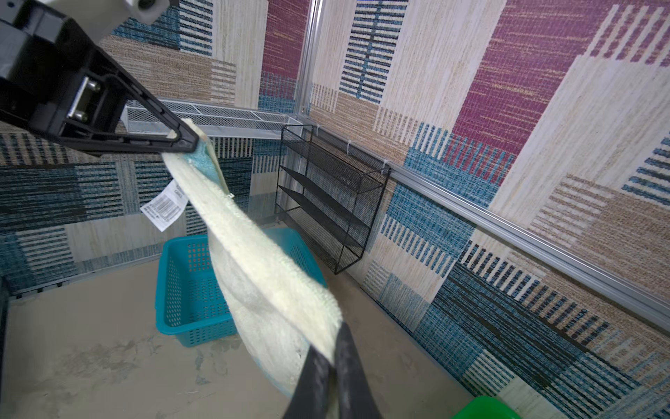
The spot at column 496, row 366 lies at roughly 21.5in from the camera.
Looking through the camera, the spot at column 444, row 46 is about 19.6in away.
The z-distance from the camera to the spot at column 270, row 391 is 18.5in.
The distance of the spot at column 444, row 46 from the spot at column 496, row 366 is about 26.8in.
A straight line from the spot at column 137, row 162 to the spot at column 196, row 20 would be 13.9in long.
